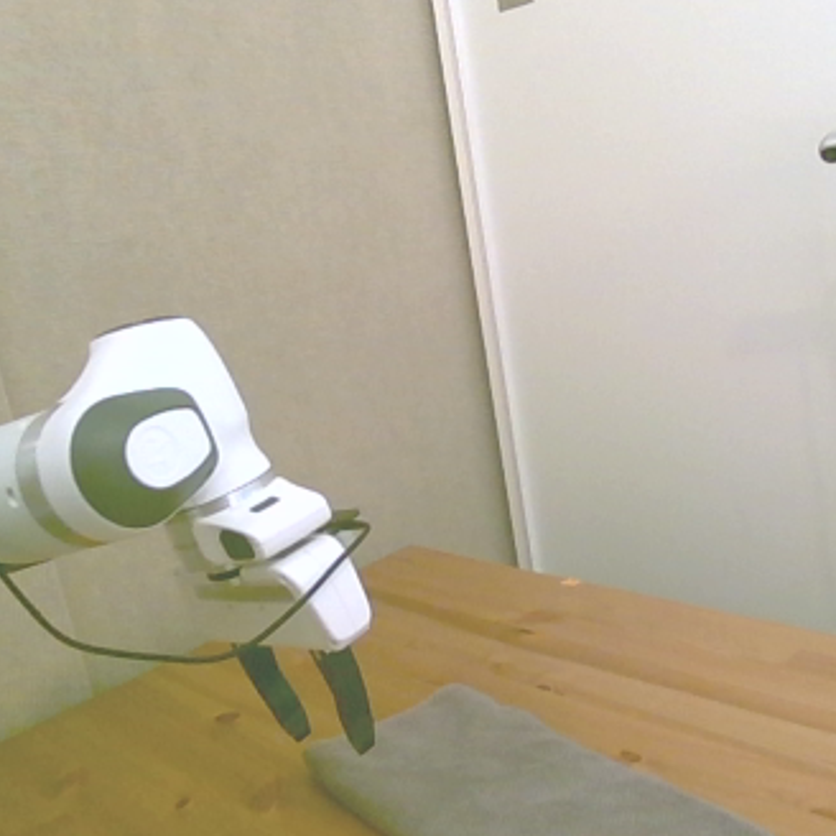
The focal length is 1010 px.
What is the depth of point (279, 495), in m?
0.722
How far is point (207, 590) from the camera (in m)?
0.786
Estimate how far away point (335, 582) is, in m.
0.694
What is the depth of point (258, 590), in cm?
73.4
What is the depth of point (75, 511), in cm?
60.6
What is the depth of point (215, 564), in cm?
70.6
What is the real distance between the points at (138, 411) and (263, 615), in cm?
19.2
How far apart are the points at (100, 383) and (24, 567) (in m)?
0.141
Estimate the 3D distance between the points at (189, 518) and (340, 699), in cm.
17.0
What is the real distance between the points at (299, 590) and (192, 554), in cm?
9.3
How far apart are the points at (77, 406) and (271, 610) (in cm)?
20.1
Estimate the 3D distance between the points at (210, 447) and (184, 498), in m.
0.040
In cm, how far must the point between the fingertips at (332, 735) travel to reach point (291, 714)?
4.4
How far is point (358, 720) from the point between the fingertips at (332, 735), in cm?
5.6
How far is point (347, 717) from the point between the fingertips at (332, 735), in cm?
6.1
